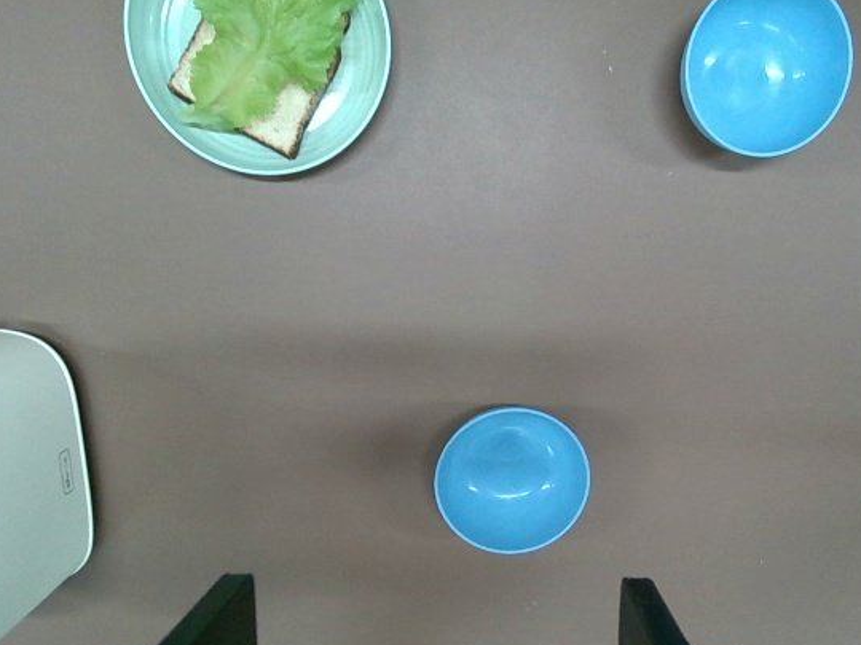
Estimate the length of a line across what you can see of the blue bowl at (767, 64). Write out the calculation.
Physical size ≈ 12.8 cm
Edges: (691, 37), (846, 89)
Size in the image = sqrt((846 - 691)^2 + (89 - 37)^2) = 163 px
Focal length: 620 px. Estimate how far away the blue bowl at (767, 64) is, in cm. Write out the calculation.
Depth = focal length * physical size / size in the image = 620 * 12.8 / 163 = 48.7 cm
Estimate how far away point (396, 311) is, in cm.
54.0
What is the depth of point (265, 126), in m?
0.482
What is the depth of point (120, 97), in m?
0.485
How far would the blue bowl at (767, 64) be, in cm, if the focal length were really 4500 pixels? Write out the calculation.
Depth = focal length * physical size / size in the image = 4500 * 12.8 / 163 = 353.4 cm
